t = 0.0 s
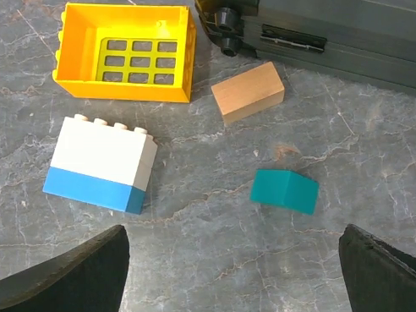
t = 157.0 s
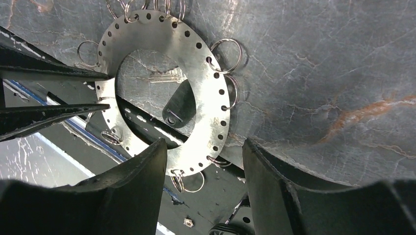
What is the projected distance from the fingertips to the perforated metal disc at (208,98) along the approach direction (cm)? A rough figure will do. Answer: 3 cm
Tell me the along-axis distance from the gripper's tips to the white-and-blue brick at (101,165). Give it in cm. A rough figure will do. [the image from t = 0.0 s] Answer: 10 cm
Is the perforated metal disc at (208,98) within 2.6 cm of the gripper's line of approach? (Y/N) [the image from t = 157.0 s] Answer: Y
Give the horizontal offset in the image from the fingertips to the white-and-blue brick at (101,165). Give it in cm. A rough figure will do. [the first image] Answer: Left by 9 cm
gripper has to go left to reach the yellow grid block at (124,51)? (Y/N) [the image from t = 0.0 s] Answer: Y
